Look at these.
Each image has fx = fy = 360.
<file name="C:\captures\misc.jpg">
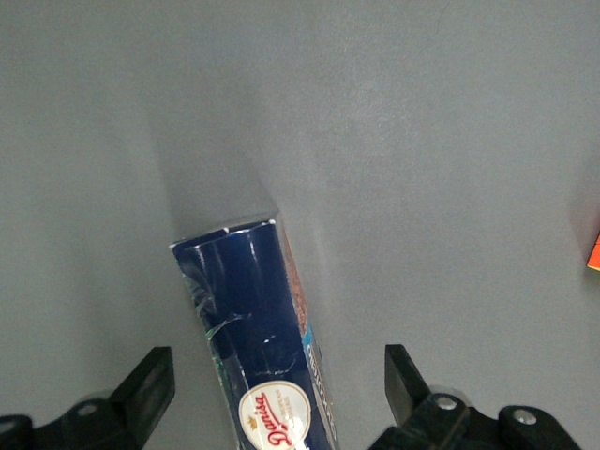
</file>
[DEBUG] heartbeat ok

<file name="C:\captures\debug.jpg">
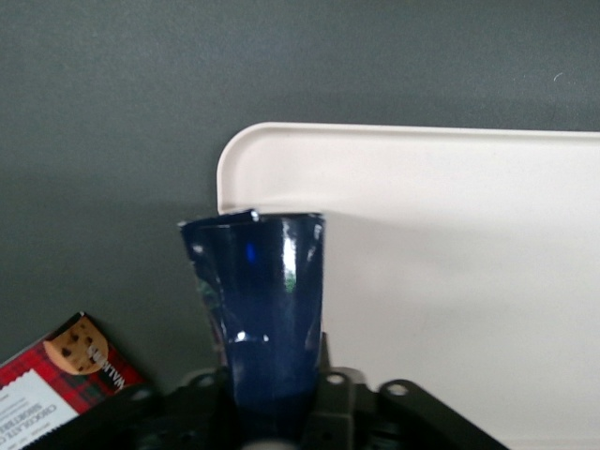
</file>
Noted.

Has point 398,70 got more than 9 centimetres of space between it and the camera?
Yes.
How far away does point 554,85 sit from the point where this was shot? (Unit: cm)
23.1
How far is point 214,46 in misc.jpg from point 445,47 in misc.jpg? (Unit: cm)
15.1
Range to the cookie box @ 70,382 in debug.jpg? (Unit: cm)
22.6
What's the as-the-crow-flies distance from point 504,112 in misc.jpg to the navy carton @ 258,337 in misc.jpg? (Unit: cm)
21.6
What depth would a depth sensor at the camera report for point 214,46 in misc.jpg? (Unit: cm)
23.2
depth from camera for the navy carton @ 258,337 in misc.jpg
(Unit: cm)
16.2
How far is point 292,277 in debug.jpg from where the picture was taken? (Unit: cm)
12.0
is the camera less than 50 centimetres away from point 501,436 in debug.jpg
Yes.
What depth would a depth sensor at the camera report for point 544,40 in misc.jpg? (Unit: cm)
23.7
